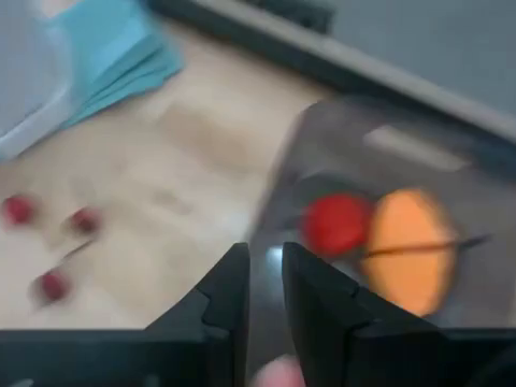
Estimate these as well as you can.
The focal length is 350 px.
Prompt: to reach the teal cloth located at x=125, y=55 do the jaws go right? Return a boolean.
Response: False

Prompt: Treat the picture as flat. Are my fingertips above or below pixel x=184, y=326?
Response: Above

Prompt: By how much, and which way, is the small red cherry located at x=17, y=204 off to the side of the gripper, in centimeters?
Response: left: 17.3

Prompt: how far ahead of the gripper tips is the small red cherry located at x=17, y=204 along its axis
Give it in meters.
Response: 0.146

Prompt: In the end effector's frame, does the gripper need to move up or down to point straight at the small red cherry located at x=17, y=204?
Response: down

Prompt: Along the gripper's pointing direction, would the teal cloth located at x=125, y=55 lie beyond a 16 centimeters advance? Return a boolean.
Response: True

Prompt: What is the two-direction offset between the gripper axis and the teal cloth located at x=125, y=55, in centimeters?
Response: left: 10.1 / up: 6.4

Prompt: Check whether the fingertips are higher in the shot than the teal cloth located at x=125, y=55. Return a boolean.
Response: False

